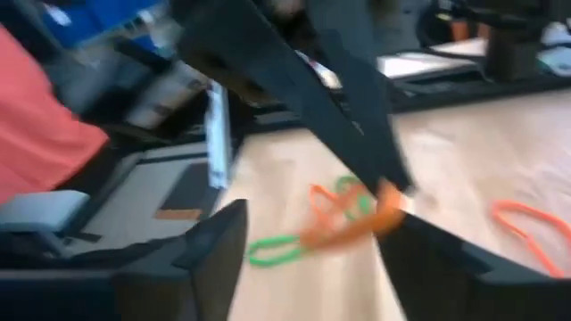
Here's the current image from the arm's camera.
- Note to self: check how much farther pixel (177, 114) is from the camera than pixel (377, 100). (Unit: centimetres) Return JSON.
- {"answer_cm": 7.0}
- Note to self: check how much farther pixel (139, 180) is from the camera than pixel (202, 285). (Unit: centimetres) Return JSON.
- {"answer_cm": 196.0}
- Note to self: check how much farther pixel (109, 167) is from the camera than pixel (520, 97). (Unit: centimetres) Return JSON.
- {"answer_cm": 174.1}
